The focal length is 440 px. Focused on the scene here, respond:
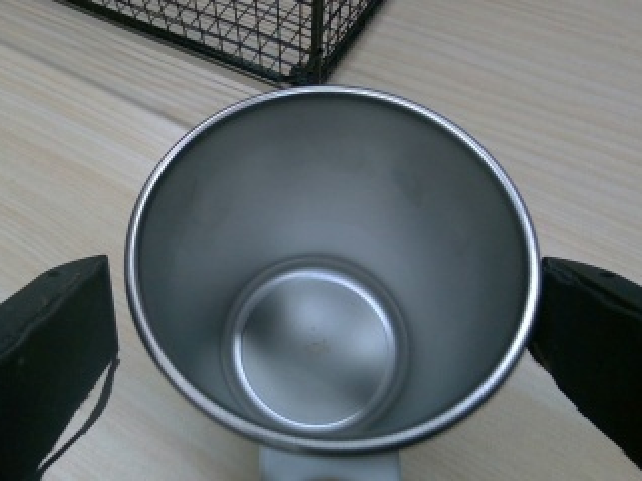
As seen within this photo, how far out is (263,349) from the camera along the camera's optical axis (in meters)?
0.124

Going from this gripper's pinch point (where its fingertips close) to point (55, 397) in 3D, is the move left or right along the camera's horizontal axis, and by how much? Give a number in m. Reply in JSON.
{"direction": "left", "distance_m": 0.040}

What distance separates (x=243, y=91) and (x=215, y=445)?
0.186 m

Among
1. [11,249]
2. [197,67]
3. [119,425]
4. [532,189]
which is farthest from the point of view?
[197,67]

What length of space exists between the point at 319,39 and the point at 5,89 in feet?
0.624

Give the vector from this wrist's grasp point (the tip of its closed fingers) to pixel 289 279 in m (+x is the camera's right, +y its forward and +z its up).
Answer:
(-0.008, 0.022, -0.006)

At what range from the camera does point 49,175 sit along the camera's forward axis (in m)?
0.216

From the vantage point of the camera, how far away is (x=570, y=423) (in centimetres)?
17.7

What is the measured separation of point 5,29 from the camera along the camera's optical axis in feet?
0.883

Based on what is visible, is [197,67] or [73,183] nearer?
[73,183]

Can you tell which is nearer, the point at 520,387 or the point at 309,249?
the point at 309,249

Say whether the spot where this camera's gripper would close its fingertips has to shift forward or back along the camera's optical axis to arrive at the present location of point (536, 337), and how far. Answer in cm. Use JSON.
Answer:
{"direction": "back", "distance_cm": 2.4}

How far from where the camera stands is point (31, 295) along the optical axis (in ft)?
0.210

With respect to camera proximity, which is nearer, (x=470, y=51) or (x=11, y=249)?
(x=11, y=249)

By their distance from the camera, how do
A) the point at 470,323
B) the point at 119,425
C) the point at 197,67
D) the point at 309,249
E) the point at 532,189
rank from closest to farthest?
1. the point at 470,323
2. the point at 309,249
3. the point at 119,425
4. the point at 532,189
5. the point at 197,67

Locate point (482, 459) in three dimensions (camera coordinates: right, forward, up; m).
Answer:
(0.060, 0.169, -0.083)

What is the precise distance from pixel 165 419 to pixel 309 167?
4.69 inches

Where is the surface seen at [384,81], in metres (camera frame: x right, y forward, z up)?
(0.036, 0.257, 0.093)

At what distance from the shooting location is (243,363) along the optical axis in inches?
4.78

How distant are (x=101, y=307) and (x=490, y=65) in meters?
0.263

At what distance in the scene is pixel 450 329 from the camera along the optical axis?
105 millimetres

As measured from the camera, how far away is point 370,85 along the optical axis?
0.837 feet

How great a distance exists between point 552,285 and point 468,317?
22 millimetres

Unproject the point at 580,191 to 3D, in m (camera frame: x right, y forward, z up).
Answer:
(0.128, 0.226, 0.024)

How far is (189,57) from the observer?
0.261 m

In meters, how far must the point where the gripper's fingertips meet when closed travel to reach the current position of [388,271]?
0.024
